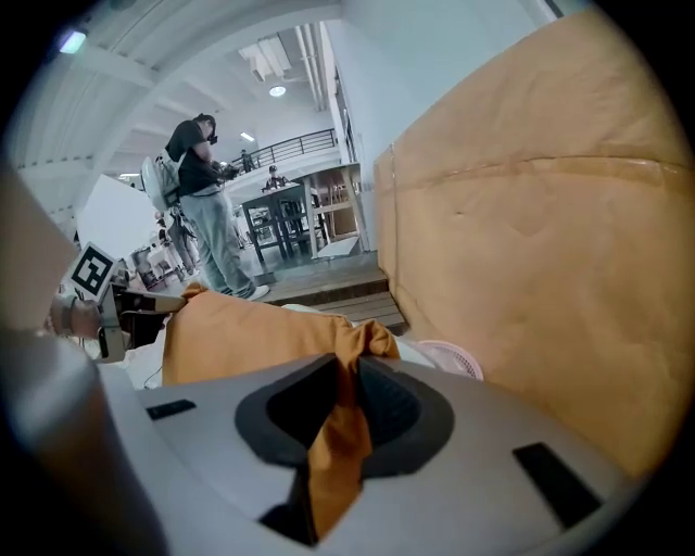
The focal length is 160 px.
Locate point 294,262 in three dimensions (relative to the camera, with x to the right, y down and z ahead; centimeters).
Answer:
(-48.4, -13.8, 154.8)

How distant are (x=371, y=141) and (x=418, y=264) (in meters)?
1.204

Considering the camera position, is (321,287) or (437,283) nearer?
(437,283)

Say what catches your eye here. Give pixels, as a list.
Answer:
- cloth [339, 429]
- cushion [261, 332]

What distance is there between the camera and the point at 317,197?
2.221 m

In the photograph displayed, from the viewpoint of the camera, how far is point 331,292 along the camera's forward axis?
3.662ft

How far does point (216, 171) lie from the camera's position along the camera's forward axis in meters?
0.919

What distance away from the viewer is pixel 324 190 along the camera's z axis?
7.299 ft

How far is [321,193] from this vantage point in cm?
224.8

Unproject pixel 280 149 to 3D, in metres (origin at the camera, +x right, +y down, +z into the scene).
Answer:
(-2.487, -4.944, 5.202)

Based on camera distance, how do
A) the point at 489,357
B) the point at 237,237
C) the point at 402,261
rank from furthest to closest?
the point at 237,237, the point at 402,261, the point at 489,357

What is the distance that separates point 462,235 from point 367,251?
103.4 centimetres

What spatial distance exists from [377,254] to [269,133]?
7.088m

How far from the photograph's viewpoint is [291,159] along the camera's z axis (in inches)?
211.88

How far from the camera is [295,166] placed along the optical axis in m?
5.516

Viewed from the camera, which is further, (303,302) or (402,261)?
(303,302)

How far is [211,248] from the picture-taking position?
0.942 metres

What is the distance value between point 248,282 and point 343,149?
17.874 feet
